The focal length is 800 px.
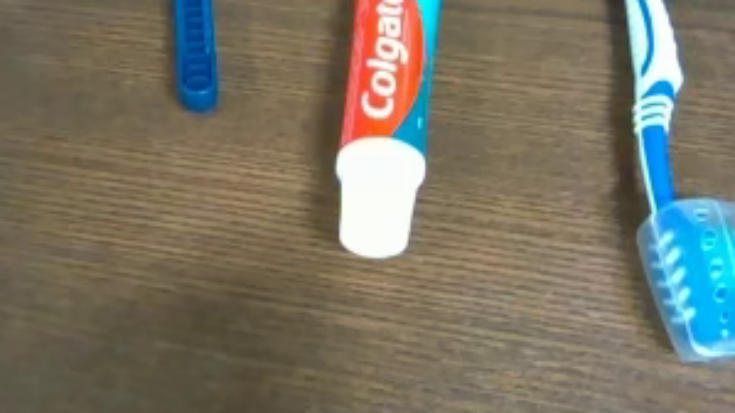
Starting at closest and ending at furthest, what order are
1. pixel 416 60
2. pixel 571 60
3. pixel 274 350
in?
pixel 274 350 → pixel 416 60 → pixel 571 60

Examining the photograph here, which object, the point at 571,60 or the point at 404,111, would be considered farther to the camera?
the point at 571,60

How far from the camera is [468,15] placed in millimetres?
246

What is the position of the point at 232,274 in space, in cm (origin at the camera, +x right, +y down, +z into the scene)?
(-3.4, 1.7, 19.8)

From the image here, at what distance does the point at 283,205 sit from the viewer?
0.209m

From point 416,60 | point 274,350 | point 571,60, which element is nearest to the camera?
point 274,350

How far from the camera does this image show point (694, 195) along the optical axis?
0.223 m

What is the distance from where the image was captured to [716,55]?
0.808 ft

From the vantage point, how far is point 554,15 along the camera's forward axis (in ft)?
0.816

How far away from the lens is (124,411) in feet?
0.586

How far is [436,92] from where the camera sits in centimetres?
23.1

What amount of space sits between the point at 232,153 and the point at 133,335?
0.057 metres

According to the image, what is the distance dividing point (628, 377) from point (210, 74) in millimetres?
129

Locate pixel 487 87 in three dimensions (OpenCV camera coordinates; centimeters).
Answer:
(3.3, -3.4, 23.3)

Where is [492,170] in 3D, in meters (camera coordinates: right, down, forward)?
(0.032, -0.010, 0.220)

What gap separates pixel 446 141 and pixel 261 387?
0.084 metres

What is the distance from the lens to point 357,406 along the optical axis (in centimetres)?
18.6

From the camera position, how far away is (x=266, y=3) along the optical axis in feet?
0.792

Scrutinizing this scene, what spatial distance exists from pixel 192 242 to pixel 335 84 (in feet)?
0.206

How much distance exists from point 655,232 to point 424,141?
0.059 metres

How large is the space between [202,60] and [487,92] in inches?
3.17

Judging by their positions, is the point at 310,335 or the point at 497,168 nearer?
the point at 310,335

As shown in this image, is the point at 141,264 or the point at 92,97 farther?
the point at 92,97
